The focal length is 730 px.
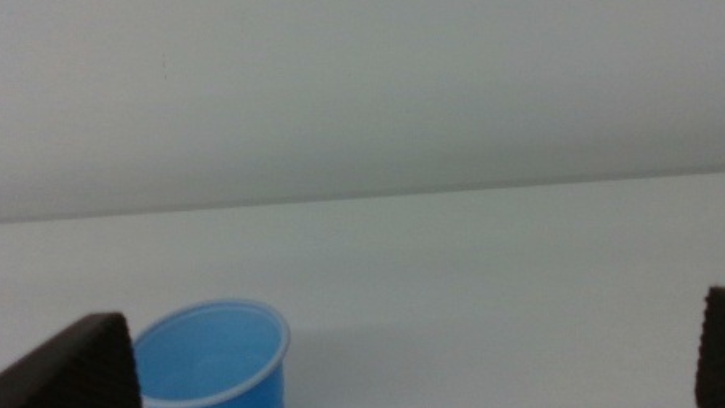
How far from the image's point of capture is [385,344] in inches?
16.86

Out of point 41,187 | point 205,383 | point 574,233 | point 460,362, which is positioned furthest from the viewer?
point 41,187

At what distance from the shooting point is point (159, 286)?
1.687 feet

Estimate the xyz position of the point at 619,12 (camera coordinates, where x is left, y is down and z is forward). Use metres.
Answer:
(-0.205, -0.153, 0.574)

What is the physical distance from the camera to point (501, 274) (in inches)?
18.97

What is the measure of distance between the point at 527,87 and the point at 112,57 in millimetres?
352

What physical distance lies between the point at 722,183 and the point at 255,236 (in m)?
0.375

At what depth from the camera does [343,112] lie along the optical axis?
2.061 ft

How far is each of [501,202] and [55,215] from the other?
418mm

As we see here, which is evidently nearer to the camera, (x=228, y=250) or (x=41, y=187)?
(x=228, y=250)

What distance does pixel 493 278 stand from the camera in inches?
18.84

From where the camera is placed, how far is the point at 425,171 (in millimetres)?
648

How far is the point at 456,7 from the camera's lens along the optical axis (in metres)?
0.581

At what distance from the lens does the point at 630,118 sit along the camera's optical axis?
0.612 metres

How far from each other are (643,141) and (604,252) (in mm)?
171

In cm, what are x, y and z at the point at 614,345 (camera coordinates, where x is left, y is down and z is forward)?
(-14.0, 7.9, 40.6)

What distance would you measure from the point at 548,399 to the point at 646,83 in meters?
0.329

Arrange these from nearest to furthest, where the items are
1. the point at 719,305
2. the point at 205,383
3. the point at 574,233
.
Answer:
the point at 719,305 < the point at 205,383 < the point at 574,233

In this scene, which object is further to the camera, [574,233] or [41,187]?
[41,187]

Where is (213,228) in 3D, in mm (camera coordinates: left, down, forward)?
(118, 19, 586)

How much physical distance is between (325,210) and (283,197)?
3.36 inches

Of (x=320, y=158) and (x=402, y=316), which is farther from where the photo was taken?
(x=320, y=158)

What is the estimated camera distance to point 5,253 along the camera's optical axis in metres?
0.578
